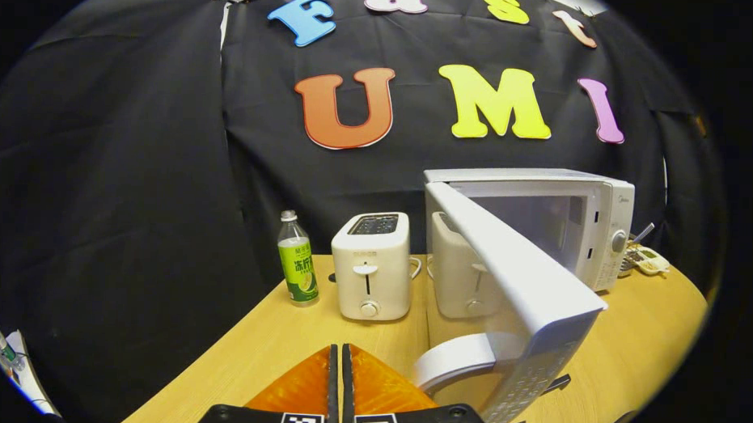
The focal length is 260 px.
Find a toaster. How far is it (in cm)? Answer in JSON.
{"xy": [370, 240], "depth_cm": 37.9}
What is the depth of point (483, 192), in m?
0.337
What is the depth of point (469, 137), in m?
0.652
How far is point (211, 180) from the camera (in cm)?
65.6
